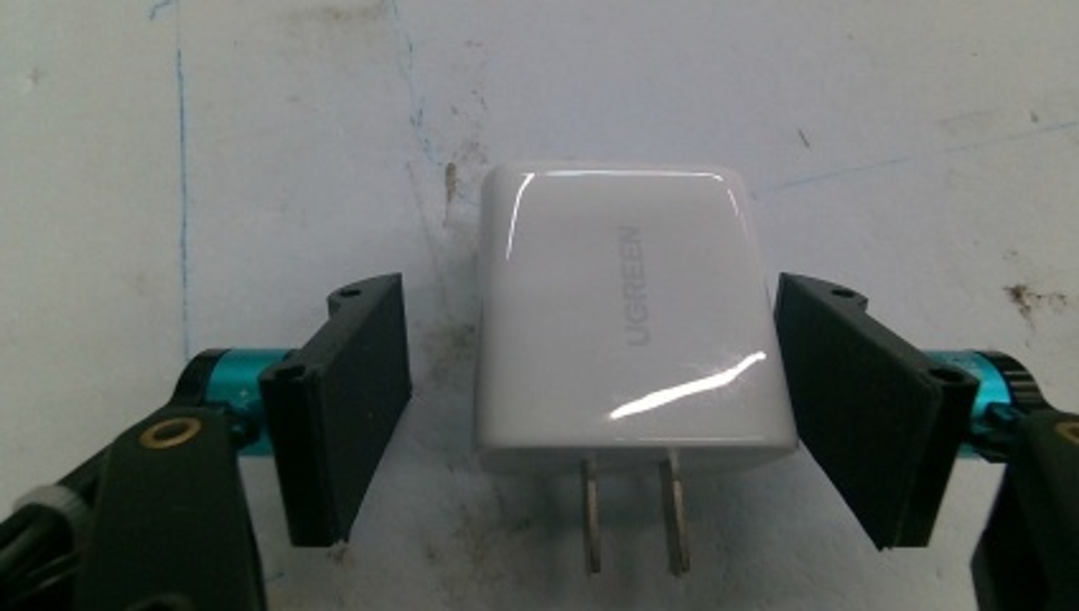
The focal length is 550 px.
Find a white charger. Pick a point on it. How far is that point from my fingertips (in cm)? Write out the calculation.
Where the fingertips would meet: pixel (590, 336), depth ~ 11.2 cm
White charger: pixel (632, 380), depth ~ 7.5 cm
Ahead = object depth - fingertip depth = 7.5 - 11.2 = -3.7 cm
Right of the fingertips ~ 0.2 cm
Down from the fingertips ~ 0.4 cm
Total distance = sqrt(ahead**2 + right**2 + down**2) = sqrt((-3.7)**2 + 0.2**2 + 0.4**2) = 3.7 cm
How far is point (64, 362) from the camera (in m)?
0.10
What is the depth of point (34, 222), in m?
0.11
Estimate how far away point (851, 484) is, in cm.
7.5
